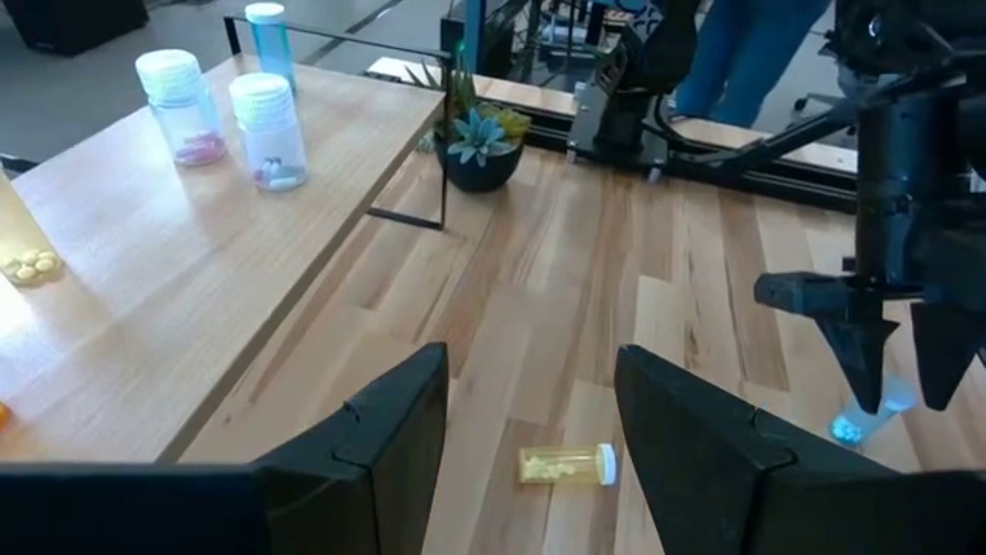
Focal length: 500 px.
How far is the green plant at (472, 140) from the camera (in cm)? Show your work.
Real size: about 5.9 cm
Edge pixels: (449, 154), (499, 125)
Apparent size = sqrt((499 - 449)^2 + (154 - 125)^2) = 58 px
Depth = focal length * real size / apparent size = 500 * 5.9 / 58 = 50.9 cm
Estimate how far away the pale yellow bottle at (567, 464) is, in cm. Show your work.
Real size: about 6.6 cm
Edge pixels: (519, 464), (617, 464)
Apparent size = 617 - 519 = 98 px
Depth = focal length * real size / apparent size = 500 * 6.6 / 98 = 33.7 cm
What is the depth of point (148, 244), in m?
0.27
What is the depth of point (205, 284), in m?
0.25
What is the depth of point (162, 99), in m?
0.29
